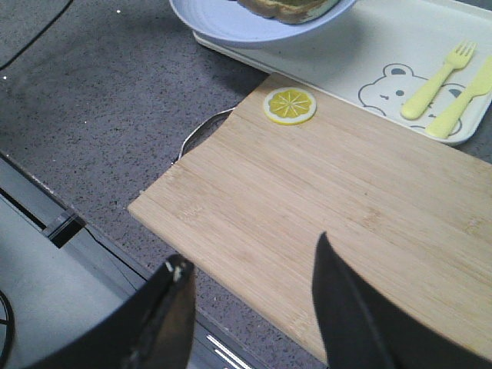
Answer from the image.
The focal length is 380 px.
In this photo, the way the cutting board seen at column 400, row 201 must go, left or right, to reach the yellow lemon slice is left.
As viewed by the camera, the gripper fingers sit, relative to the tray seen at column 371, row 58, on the left.
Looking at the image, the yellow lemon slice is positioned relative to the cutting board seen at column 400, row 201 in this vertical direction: up.
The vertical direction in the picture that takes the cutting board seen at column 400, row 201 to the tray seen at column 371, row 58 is up.
